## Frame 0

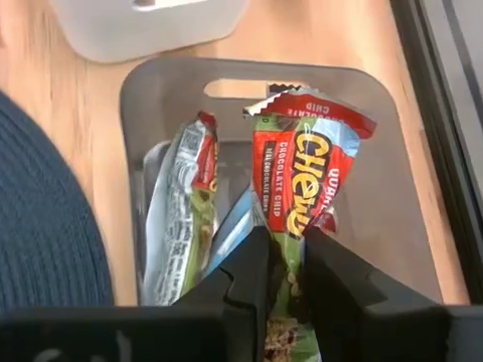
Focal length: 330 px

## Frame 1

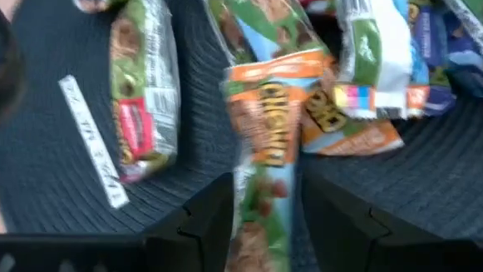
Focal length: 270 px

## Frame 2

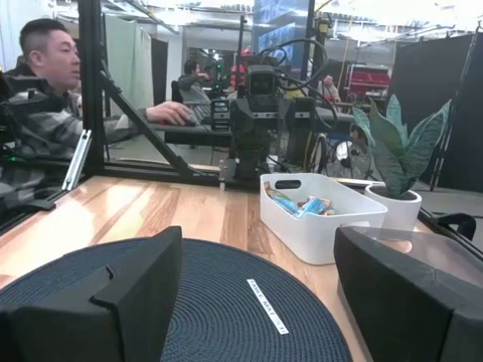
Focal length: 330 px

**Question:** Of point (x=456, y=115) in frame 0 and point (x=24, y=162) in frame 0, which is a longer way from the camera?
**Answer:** point (x=456, y=115) in frame 0

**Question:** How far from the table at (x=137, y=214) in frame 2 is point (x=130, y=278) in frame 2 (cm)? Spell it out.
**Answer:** fifty-five centimetres

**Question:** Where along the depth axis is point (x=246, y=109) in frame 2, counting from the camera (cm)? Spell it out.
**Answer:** fifty-seven centimetres

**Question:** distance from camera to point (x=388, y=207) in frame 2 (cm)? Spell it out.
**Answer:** fifty-seven centimetres

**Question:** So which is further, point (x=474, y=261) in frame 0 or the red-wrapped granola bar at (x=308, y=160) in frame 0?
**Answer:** point (x=474, y=261) in frame 0

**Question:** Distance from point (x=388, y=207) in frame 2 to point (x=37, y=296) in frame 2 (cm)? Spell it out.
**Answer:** fifty-three centimetres

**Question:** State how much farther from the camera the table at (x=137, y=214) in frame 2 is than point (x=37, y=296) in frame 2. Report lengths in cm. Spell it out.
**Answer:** twenty-five centimetres

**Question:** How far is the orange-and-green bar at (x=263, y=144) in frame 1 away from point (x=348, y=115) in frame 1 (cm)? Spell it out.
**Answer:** four centimetres

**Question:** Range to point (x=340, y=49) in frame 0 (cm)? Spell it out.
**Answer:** twenty-eight centimetres

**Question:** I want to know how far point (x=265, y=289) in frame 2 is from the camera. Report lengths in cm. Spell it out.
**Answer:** forty-one centimetres

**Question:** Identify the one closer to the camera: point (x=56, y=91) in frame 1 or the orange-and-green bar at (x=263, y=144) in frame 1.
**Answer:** the orange-and-green bar at (x=263, y=144) in frame 1

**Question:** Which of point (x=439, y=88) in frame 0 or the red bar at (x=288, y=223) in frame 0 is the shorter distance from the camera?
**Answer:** the red bar at (x=288, y=223) in frame 0

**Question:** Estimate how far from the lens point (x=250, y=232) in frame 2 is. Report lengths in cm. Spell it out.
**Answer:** fifty-six centimetres

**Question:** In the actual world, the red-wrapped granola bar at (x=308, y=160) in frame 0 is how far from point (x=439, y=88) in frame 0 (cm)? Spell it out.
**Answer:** twenty-five centimetres

